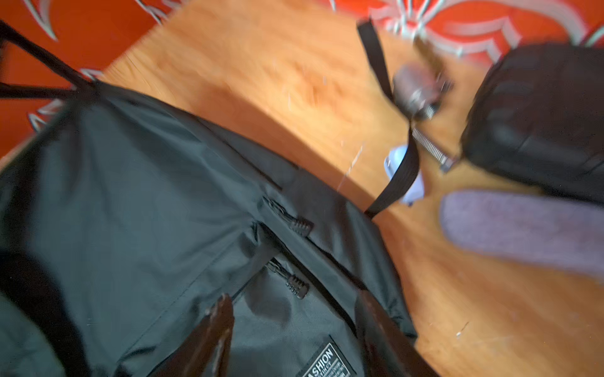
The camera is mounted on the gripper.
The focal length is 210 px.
(1) How distant is pixel (x=434, y=205) from pixel (x=438, y=216) (meters)?
Solution: 0.012 metres
(2) hey which is further back, pixel (x=273, y=301) or pixel (x=374, y=182)
Solution: pixel (x=374, y=182)
(3) Which is closer to where the photo was taken from, pixel (x=468, y=356) or pixel (x=434, y=205)?
Solution: pixel (x=468, y=356)
(4) Need depth of pixel (x=276, y=245) from the camera. Answer in meters.
Solution: 0.233 metres
